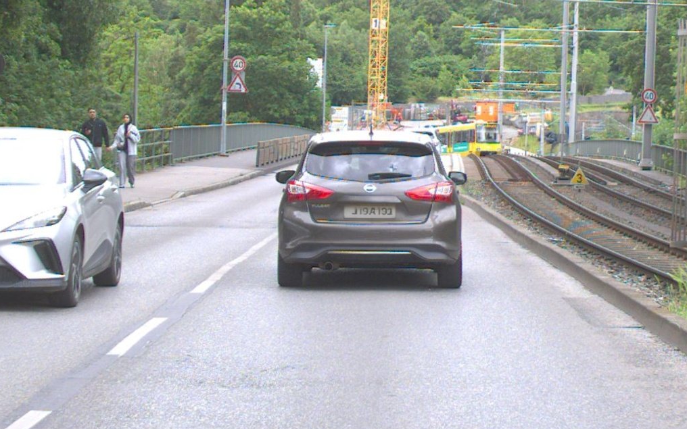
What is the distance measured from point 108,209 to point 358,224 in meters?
2.33

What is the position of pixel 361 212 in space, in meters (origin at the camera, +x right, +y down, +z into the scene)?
(0.16, -0.02, 21.19)

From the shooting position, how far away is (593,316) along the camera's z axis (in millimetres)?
18668

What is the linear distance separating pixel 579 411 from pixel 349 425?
56.2 inches

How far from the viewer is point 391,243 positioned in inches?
827

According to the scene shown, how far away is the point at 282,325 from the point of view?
58.2 ft

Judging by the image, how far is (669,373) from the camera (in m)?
14.4

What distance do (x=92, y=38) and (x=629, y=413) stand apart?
6060 cm

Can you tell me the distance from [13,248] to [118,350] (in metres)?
4.29

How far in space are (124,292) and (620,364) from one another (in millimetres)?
6883

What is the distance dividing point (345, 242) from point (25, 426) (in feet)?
31.0

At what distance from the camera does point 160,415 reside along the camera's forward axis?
12279mm

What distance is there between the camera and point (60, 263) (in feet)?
64.5

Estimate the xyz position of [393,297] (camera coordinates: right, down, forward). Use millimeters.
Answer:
(443, 733, 20598)

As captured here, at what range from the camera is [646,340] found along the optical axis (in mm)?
16593

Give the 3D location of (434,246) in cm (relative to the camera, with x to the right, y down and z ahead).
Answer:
(83, 29, 2098)

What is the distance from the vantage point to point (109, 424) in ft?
38.9

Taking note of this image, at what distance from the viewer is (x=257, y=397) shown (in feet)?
43.1
